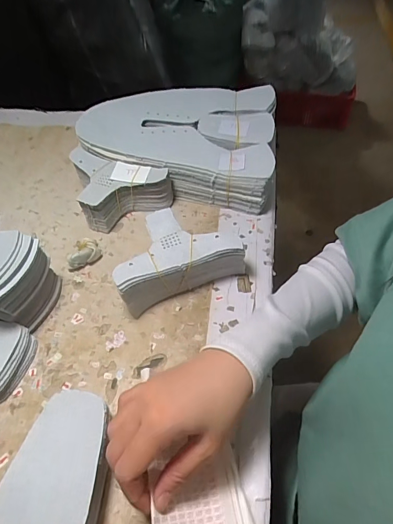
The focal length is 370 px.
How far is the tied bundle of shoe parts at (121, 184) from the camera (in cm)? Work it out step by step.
Edges: (77, 198), (173, 198)
True size ≈ 12.0 cm
Size in pixels = 173 − 77 = 96 px
Depth = focal length × true size ÷ size in pixels = 370 × 12.0 ÷ 96 = 46.2 cm
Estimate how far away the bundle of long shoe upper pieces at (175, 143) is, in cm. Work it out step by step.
Edges: (75, 131), (274, 131)
True size ≈ 28.1 cm
Size in pixels = 274 − 75 = 199 px
Depth = focal length × true size ÷ size in pixels = 370 × 28.1 ÷ 199 = 52.2 cm
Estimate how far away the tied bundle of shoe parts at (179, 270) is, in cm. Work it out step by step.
Edges: (117, 290), (240, 239)
True size ≈ 14.3 cm
Size in pixels = √((240 − 117)² + (290 − 239)²) = 133 px
Depth = focal length × true size ÷ size in pixels = 370 × 14.3 ÷ 133 = 39.8 cm
